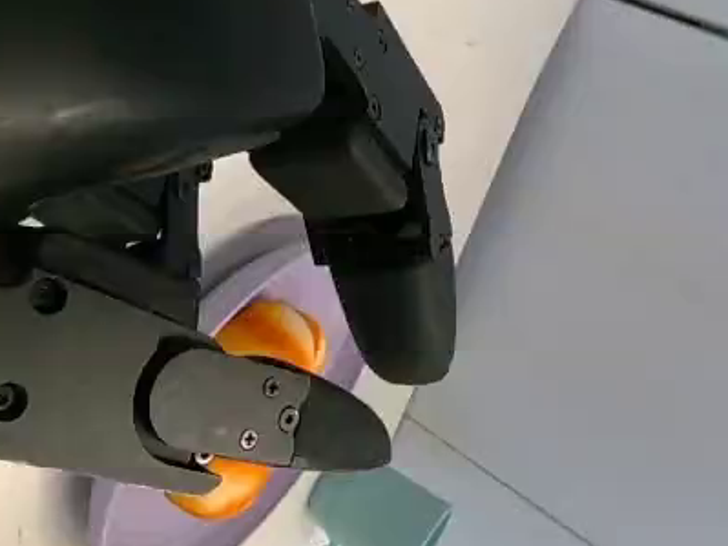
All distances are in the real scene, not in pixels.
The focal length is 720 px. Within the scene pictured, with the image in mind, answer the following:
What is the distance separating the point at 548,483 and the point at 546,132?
0.978ft

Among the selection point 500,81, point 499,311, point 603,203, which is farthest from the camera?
point 499,311

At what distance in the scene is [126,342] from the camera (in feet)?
0.33

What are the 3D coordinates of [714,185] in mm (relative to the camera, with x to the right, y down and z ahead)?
(244, -61, 511)

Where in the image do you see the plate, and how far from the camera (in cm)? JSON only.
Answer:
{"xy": [134, 539], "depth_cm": 33.7}

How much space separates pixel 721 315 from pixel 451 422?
0.834ft

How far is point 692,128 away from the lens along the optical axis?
51.4 cm

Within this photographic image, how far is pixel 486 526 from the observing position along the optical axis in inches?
26.32

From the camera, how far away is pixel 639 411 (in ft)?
1.86

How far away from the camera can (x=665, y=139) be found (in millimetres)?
525

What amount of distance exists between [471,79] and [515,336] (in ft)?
0.84

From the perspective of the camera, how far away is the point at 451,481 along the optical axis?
0.68 meters

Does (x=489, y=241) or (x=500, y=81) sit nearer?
(x=500, y=81)

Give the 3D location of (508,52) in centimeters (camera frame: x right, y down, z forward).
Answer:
(9.3, -14.3, 47.2)

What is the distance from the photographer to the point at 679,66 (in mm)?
512

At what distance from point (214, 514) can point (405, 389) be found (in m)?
0.37

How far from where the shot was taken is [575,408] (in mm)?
597
